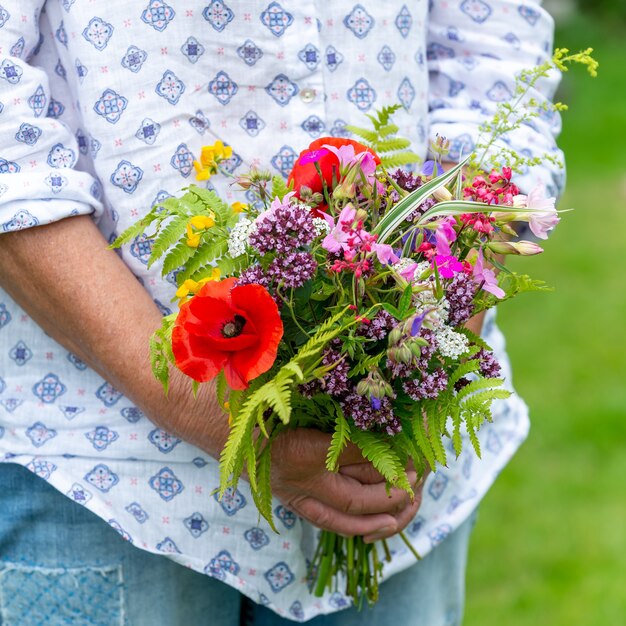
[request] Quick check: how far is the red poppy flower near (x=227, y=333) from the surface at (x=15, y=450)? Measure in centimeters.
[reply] About 28 centimetres apart.
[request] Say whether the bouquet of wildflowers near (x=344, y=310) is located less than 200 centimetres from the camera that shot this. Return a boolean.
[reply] True
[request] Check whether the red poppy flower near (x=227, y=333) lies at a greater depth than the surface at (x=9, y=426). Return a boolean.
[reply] False
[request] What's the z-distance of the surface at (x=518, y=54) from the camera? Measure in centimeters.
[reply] It's roughly 130 centimetres from the lens.
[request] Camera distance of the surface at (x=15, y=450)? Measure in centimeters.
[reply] I'd estimate 118 centimetres.
